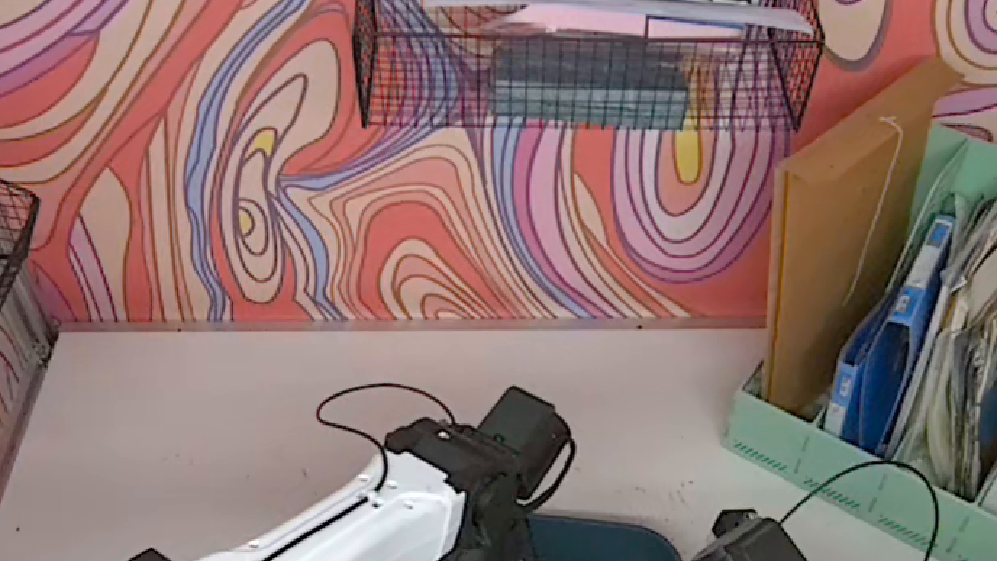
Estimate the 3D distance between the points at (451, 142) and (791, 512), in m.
0.533
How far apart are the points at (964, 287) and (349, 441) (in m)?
0.548
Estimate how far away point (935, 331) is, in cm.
94.4
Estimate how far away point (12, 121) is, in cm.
105.0
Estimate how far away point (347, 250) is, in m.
1.194
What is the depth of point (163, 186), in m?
1.122
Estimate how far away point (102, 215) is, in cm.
114.6
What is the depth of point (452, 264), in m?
1.216
